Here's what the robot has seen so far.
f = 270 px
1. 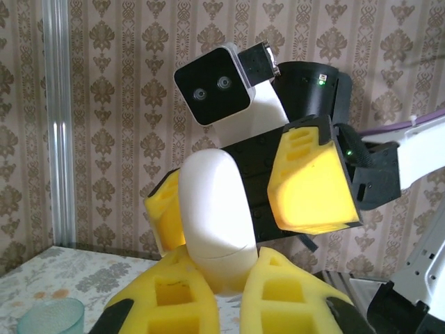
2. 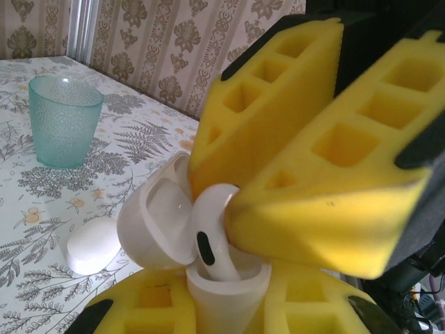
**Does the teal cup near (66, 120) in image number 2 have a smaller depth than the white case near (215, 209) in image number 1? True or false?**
false

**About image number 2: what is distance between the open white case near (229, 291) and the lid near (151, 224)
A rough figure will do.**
approx. 1 in

